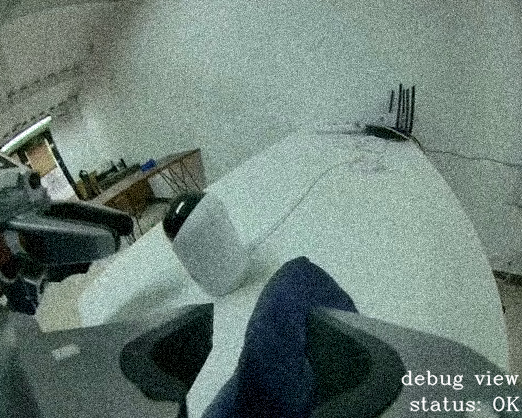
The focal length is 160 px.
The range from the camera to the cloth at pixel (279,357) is 7.7cm.
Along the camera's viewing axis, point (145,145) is 171.3cm out.
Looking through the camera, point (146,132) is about 158.9cm away.
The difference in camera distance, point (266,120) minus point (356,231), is 81.0cm.
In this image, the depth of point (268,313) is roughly 10.0cm.
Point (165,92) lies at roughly 118.3cm from the camera.
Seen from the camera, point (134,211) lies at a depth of 215.2cm.
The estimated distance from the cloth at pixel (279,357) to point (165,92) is 179.5cm.
